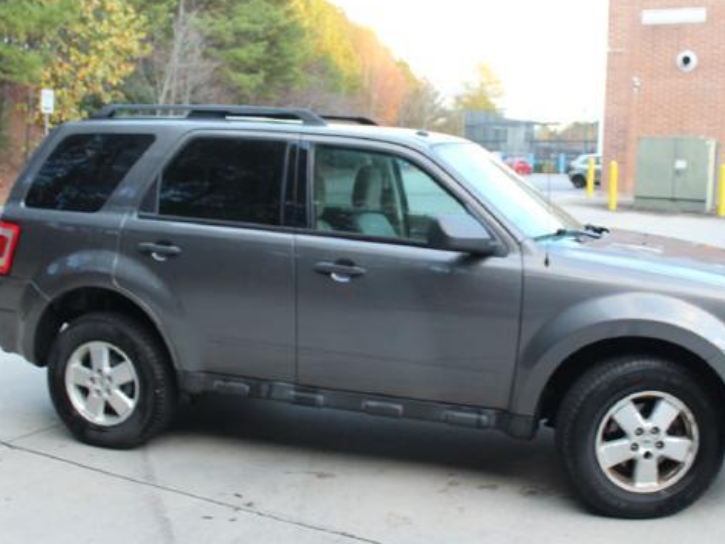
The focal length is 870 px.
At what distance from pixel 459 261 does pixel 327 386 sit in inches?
38.8

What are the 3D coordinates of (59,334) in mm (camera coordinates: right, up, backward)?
(-1773, -367, -5226)

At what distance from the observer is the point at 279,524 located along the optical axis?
4.07m

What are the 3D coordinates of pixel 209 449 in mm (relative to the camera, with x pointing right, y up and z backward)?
(-875, -1017, -5074)

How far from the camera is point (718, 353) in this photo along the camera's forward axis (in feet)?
12.7

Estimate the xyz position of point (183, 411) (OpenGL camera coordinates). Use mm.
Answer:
(-1166, -909, -5784)

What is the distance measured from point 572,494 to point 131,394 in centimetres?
248

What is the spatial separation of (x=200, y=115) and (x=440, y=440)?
247 centimetres

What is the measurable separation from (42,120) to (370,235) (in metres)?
23.7

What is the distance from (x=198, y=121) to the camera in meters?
5.05

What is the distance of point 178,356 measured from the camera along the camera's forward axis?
192 inches

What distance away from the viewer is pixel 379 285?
438cm

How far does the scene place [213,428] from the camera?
546 cm

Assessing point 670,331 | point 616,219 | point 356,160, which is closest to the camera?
point 670,331

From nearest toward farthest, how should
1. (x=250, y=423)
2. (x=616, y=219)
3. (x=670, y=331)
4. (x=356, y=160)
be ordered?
(x=670, y=331) → (x=356, y=160) → (x=250, y=423) → (x=616, y=219)

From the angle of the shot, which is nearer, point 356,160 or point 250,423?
point 356,160

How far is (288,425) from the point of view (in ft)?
18.1

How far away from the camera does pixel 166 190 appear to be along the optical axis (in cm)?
499

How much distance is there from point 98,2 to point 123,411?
2246 centimetres

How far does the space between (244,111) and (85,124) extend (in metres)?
0.98

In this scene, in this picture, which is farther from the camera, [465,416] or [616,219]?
[616,219]

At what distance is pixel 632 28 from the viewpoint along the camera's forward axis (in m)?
28.3
